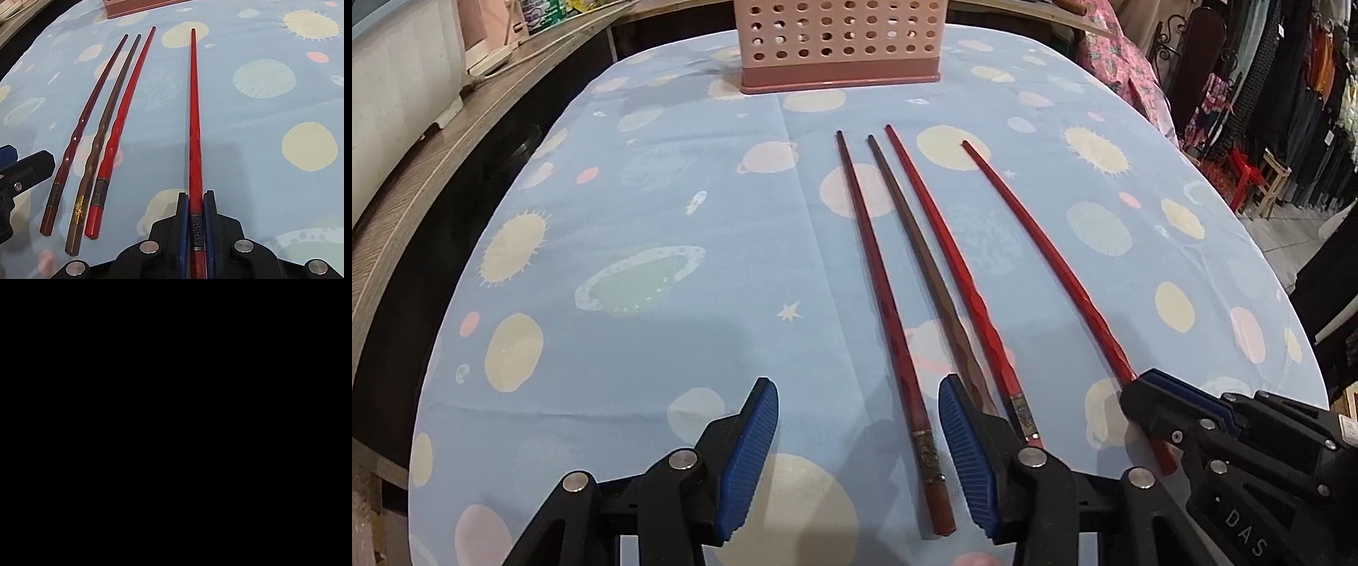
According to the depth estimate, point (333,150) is 12.0 cm from the camera.
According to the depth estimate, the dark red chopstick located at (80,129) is 19.3 cm from the camera.
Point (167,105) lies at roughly 18.2 cm from the camera.
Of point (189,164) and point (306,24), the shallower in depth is point (189,164).
